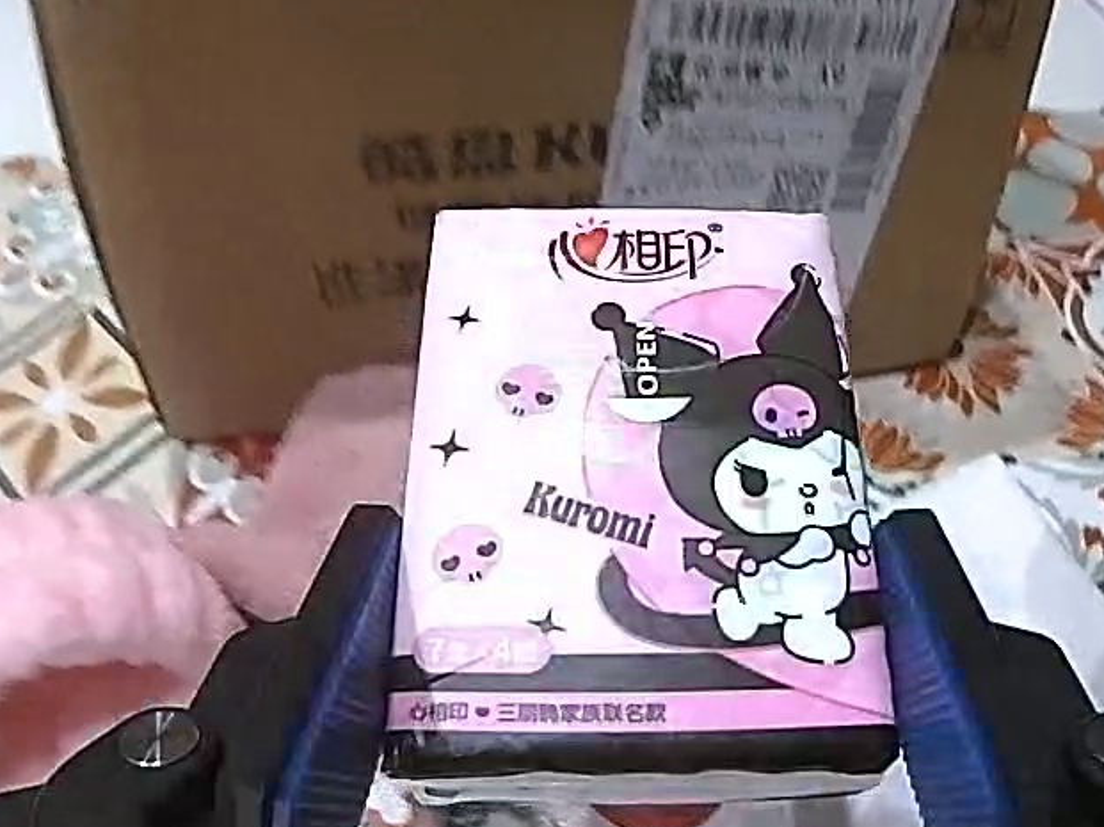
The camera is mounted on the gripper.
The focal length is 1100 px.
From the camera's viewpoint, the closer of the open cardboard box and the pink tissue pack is the pink tissue pack.
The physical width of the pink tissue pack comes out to 2 inches.
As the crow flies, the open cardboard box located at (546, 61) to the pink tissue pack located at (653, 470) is 5 inches.
